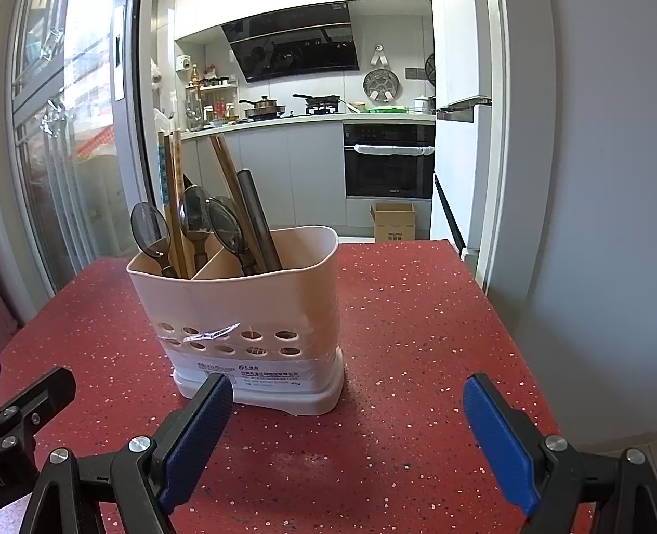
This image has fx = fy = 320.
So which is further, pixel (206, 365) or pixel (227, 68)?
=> pixel (227, 68)
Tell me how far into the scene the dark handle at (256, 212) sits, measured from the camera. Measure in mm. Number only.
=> 240
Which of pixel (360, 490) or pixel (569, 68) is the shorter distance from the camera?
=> pixel (360, 490)
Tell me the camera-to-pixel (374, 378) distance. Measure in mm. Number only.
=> 273
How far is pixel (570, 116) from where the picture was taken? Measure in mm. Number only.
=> 283
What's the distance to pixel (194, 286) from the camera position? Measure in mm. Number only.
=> 190
